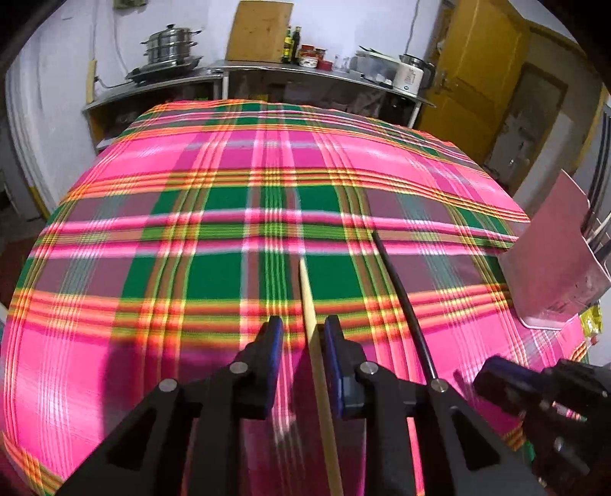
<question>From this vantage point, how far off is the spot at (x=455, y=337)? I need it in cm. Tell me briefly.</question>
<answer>Looks like 13.7 cm.</answer>
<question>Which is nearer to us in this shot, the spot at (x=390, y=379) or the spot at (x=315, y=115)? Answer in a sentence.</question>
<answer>It's the spot at (x=390, y=379).</answer>
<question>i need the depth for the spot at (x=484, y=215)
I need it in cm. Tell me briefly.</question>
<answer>Estimated at 25.4 cm.</answer>
